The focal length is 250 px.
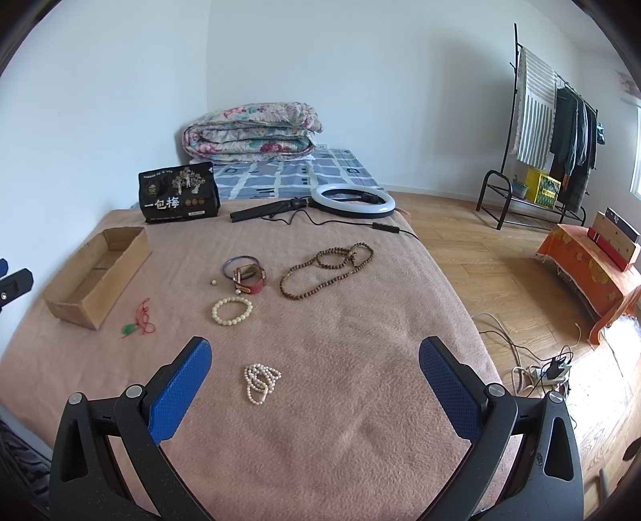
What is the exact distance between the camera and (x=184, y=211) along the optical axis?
601 millimetres

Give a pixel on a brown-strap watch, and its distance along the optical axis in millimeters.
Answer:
(248,276), 432 millimeters

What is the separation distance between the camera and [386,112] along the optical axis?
1458 millimetres

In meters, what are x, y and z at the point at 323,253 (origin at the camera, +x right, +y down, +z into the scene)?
(0.016, -0.025, 0.487)

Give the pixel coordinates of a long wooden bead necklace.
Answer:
[327,268]

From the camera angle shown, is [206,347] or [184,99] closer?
[206,347]

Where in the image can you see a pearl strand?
[261, 379]

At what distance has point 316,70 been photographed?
4.173 feet

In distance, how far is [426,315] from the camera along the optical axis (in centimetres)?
36.7

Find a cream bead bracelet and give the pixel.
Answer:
(231, 310)

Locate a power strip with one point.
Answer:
[551, 380]

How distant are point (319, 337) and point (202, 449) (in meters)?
0.214

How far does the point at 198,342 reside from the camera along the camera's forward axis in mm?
98

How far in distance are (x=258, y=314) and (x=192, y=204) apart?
421 mm

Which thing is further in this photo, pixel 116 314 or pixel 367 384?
pixel 116 314

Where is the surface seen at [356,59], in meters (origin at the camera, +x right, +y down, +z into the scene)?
(0.277, -1.410, 1.220)

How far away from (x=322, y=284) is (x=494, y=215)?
1871 millimetres

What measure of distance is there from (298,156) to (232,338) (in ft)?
3.732

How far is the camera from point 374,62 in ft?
4.033

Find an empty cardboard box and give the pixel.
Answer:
(95, 273)

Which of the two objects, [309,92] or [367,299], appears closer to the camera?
[367,299]

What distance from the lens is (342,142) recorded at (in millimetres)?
1599

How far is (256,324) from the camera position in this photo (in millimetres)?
344
